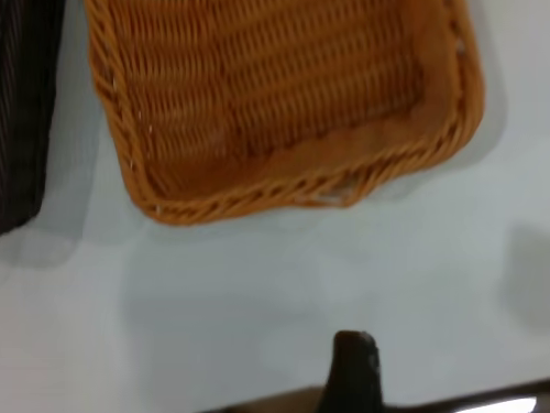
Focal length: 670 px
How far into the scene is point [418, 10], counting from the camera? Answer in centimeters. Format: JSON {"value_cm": 35.6}
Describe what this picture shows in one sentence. An empty orange-brown woven basket sits on a white surface, with part of a dark object at the left and a blurry dark shape at the bottom edge.
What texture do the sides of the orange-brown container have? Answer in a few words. A ribbed, woven wicker texture
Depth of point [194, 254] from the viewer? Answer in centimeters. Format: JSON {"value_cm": 45.9}
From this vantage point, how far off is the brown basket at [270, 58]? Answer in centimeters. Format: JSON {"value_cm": 43.1}
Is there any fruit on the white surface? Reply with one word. No
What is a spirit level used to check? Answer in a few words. Whether a surface is level
